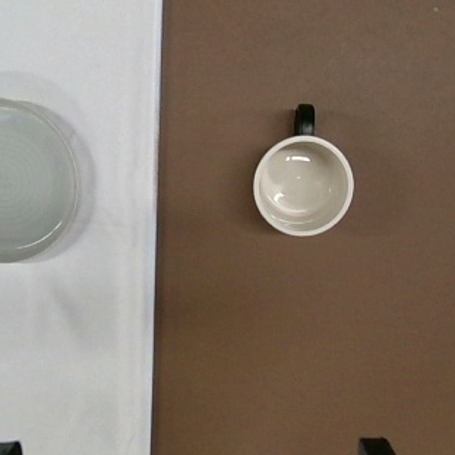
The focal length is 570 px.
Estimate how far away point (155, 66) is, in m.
0.602
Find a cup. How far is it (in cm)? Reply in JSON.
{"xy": [305, 183], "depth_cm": 61.0}
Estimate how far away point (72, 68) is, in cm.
60.8
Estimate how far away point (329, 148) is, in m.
0.560
